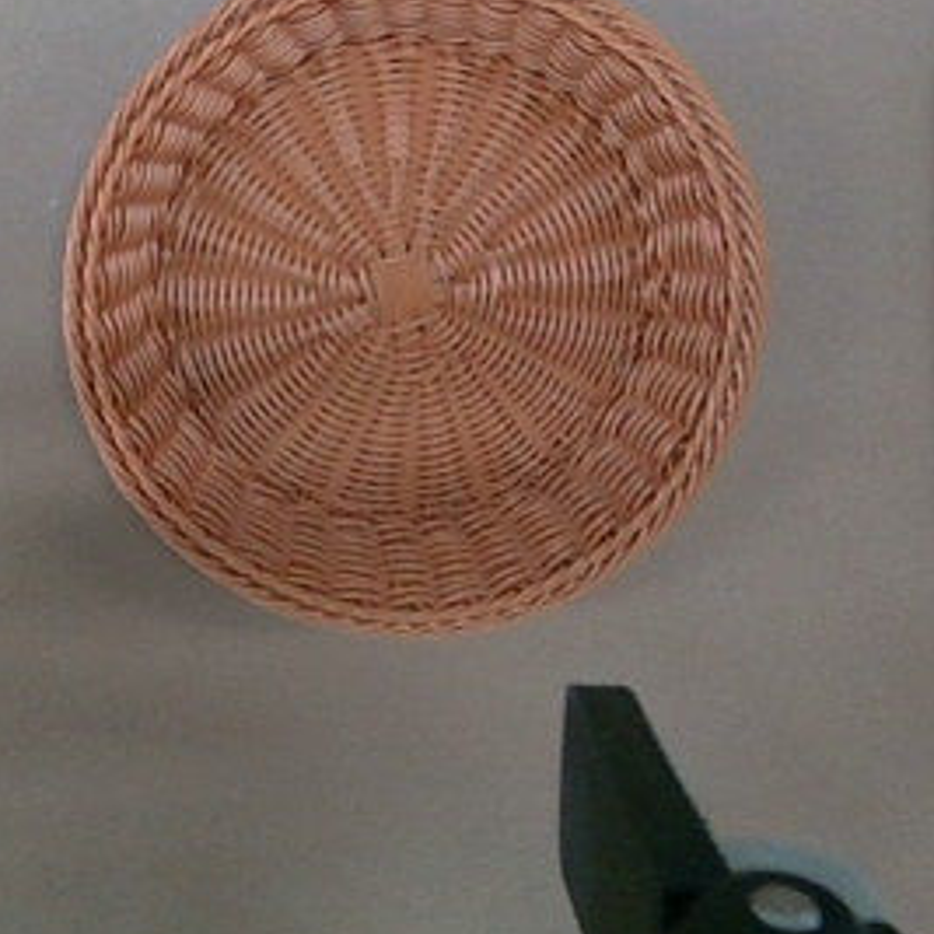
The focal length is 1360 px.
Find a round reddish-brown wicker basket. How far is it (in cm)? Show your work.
Position in the image: (418, 250)
Edges: (167, 538), (662, 44)
Size in the image = √((662 − 167)² + (538 − 44)²) = 699 px
Actual size ≈ 29.0 cm
Depth = focal length × actual size / size in the image = 1360 × 29.0 / 699 = 56.4 cm
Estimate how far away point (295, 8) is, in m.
0.55
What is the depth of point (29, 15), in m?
0.60
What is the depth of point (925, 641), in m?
0.65
